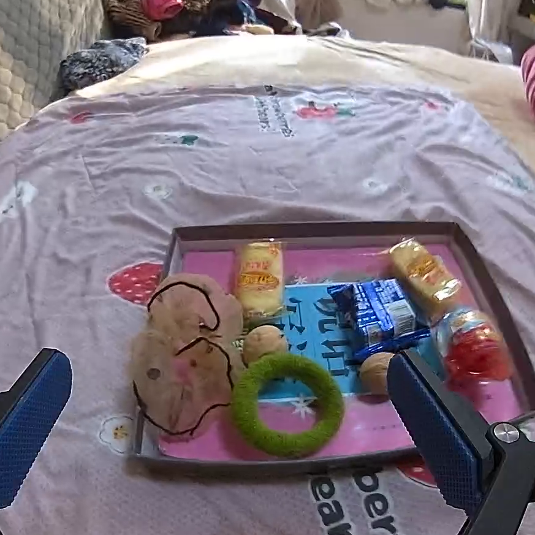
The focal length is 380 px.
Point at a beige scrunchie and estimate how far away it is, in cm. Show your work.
Position in the image: (181, 356)
Edges: (136, 337), (237, 375)
Apparent size = √((237 - 136)² + (375 - 337)²) = 108 px
Actual size ≈ 7.3 cm
Depth = focal length × actual size / apparent size = 380 × 7.3 / 108 = 25.7 cm
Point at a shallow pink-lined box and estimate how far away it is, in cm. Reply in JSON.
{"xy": [486, 291], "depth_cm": 30.1}
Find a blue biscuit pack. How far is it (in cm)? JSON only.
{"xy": [380, 313], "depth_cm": 28.6}
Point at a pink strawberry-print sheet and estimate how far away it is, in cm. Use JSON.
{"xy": [239, 154], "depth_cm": 52.5}
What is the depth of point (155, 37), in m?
1.462
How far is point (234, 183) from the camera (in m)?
0.469
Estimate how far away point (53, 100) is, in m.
0.962
